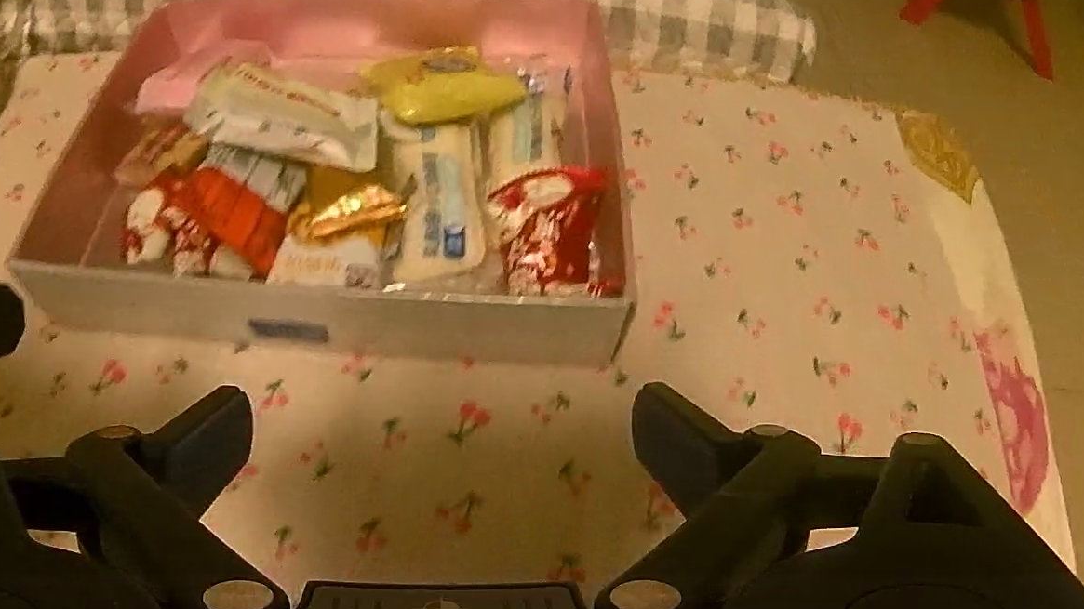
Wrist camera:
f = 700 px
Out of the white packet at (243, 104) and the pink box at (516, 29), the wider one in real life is the pink box.
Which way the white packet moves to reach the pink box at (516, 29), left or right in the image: right.
